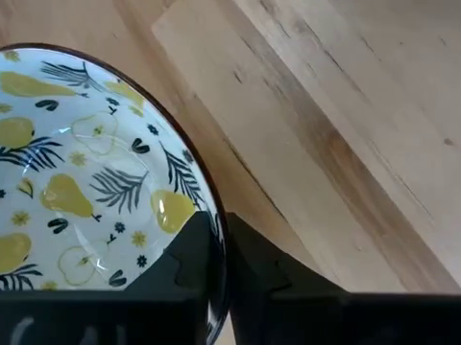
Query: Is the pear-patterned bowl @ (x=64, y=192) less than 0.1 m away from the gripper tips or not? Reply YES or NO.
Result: YES.
